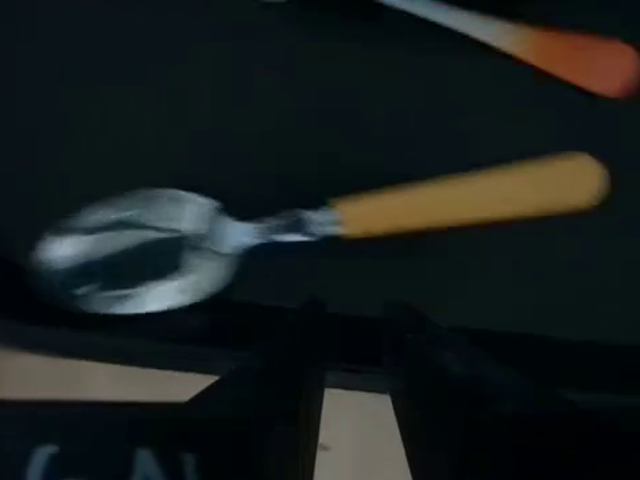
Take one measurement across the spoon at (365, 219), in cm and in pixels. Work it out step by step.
Actual size ≈ 22.2 cm
Opposite edges: (31, 267), (606, 185)
Apparent size = √((606 - 31)² + (267 - 185)²) = 581 px
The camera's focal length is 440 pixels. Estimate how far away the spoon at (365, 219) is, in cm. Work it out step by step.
Depth = focal length × actual size / apparent size = 440 × 22.2 / 581 = 16.8 cm
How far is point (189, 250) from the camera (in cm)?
15.7
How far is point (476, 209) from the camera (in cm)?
16.8
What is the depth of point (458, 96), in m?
0.16
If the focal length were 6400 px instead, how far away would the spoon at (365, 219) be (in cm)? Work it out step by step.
Depth = focal length × actual size / apparent size = 6400 × 22.2 / 581 = 244.5 cm
